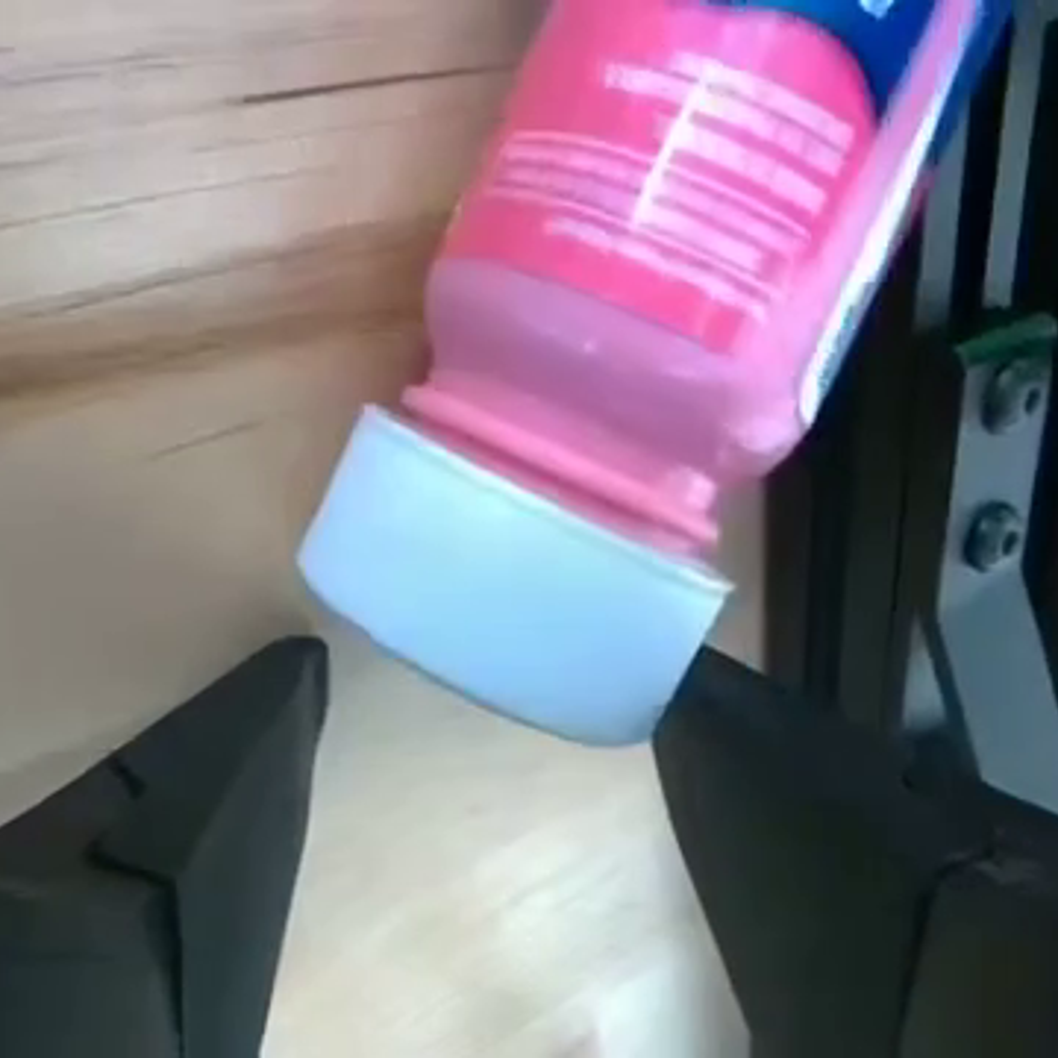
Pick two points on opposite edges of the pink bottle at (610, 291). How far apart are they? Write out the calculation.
Real size ≈ 3.6 cm
Edges: (453, 219), (824, 391)
Apparent size = √((824 - 453)² + (391 - 219)²) = 409 px
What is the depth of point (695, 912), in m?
0.17
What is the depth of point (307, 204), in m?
0.09
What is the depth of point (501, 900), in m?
0.14
